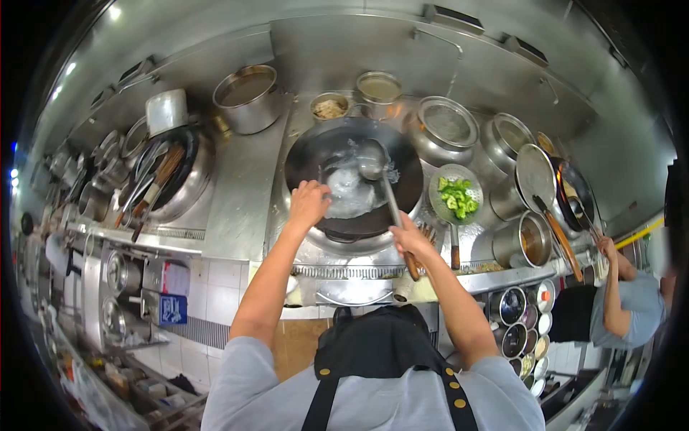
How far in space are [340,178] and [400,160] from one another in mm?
227

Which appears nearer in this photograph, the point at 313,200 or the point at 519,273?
the point at 313,200

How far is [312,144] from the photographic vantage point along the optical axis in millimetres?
748

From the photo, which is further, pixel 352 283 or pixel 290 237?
pixel 352 283

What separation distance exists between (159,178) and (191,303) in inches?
50.32

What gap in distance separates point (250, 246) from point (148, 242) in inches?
26.97

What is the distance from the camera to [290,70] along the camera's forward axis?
102.3 centimetres

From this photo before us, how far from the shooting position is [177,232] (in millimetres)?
851

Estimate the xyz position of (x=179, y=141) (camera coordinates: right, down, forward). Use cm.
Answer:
(-85.2, -37.5, 83.2)

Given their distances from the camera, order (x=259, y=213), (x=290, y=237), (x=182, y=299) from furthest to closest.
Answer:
(x=182, y=299), (x=259, y=213), (x=290, y=237)

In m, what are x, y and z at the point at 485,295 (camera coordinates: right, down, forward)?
(0.589, 0.343, 0.766)

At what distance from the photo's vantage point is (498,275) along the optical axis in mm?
730

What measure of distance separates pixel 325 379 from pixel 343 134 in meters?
0.729

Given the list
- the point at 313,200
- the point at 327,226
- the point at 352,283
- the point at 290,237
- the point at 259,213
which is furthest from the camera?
the point at 259,213

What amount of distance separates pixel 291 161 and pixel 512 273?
100.4 centimetres

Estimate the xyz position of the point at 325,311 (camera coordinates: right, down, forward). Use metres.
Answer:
(-0.160, 0.694, 1.483)

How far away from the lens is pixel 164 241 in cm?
80.1

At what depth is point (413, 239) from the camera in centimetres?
48.4

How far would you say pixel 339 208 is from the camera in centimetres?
72.6

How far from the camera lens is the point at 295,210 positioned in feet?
1.606

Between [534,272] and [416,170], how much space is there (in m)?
0.766

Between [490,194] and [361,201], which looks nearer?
[361,201]

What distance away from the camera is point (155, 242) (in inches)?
31.41
